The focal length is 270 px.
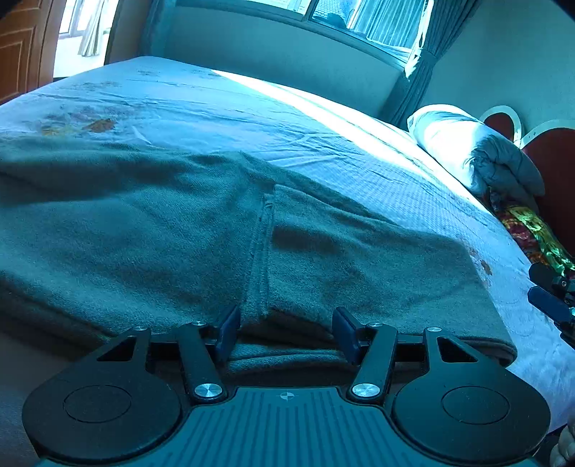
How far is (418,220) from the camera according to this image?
0.367 metres

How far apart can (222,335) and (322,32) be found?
1.828 metres

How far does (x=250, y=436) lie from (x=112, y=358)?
5.8 cm

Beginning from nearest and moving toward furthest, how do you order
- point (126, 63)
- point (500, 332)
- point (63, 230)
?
point (63, 230), point (500, 332), point (126, 63)

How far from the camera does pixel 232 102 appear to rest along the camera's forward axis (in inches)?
21.15

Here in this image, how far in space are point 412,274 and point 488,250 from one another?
32.6 cm

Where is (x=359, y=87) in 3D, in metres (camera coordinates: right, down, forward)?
(0.475, -1.065, 1.498)

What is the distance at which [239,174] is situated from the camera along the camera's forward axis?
0.824ft

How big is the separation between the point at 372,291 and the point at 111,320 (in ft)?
0.536

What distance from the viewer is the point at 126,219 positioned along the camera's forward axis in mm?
166

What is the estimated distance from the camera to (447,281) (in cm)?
23.7

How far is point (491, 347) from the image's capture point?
0.548 feet

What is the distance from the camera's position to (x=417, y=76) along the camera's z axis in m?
1.349

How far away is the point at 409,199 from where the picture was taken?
0.426 metres

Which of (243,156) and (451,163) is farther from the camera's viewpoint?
(451,163)

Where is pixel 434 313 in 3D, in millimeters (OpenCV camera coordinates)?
(116, 51, 185)

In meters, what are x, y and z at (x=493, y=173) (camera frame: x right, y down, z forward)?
(0.722, -0.265, 0.707)

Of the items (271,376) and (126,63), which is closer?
(271,376)

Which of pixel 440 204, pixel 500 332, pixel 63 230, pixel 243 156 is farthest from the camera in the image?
pixel 440 204

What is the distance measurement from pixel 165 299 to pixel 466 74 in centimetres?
220.1

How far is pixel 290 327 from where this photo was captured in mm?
133

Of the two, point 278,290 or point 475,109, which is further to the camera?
point 475,109

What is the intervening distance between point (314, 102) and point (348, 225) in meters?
0.825
